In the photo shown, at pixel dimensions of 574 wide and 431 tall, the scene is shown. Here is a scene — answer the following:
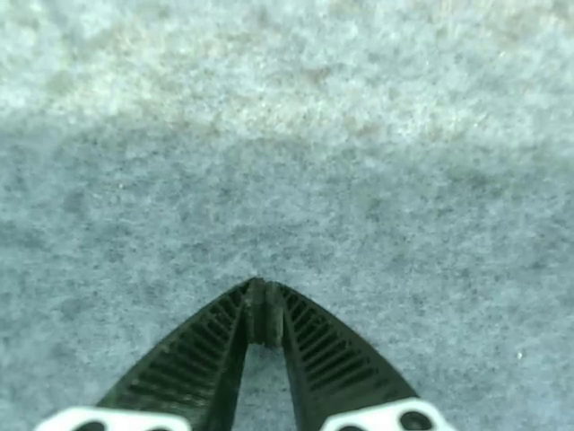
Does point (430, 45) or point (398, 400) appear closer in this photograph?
point (398, 400)

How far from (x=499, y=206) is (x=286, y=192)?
6.2cm

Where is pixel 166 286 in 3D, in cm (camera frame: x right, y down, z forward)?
(-4.0, 2.1, 12.2)

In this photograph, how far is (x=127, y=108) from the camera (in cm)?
11.4

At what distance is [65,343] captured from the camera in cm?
12.4

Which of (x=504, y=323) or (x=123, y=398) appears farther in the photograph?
(x=504, y=323)

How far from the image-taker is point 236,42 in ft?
0.365

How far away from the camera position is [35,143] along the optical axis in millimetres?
115

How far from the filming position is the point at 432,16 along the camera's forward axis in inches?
4.34

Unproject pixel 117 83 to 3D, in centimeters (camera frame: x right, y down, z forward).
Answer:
(-5.0, -3.7, 11.3)

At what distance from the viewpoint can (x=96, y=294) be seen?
4.81 inches

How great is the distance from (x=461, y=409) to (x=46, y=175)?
14.4 cm

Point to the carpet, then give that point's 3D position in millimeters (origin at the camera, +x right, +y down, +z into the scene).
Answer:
(287, 134), at (-3, -23, 115)

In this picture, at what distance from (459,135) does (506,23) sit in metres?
0.032

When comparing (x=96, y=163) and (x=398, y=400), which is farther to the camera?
(x=96, y=163)

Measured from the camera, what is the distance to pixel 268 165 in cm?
11.6

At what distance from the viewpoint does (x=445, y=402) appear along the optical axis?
12.8 centimetres

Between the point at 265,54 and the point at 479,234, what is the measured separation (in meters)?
0.080
